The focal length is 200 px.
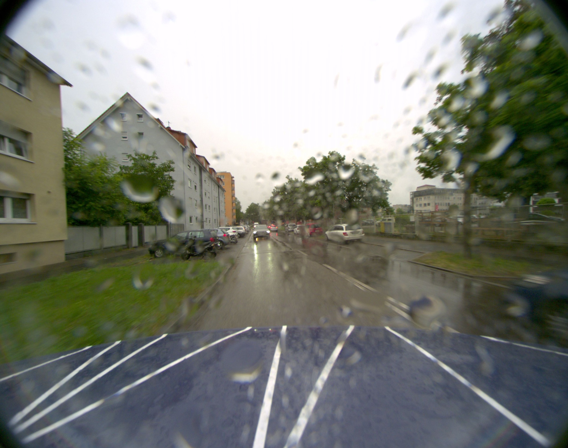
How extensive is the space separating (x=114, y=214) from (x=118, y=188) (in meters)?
2.02

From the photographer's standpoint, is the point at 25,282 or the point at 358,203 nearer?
the point at 25,282

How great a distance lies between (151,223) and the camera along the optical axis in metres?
19.2

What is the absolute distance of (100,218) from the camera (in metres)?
11.8

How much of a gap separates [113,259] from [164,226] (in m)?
10.6

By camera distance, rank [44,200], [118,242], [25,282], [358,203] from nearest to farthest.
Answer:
1. [25,282]
2. [44,200]
3. [118,242]
4. [358,203]

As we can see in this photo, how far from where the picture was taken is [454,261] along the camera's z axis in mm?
7298

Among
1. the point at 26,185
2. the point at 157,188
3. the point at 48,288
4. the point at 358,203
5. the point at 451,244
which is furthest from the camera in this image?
the point at 358,203

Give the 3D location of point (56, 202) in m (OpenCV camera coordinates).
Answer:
(-10.95, -1.13, 9.56)

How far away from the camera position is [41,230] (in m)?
8.84

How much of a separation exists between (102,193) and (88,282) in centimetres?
941

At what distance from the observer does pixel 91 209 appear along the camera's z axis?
35.6 feet

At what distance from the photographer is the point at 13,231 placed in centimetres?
782

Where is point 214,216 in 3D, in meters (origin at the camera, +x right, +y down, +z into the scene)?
(-16.16, -2.29, 45.48)

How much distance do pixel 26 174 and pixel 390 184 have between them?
34.4m

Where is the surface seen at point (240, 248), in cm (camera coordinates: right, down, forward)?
(-327, 161, 1459)

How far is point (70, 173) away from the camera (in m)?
10.6

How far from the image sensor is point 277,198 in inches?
1852

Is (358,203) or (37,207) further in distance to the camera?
(358,203)

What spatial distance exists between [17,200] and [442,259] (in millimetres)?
17366

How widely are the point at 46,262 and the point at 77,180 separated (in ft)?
13.8

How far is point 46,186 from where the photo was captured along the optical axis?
9102 mm

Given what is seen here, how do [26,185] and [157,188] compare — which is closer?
[26,185]
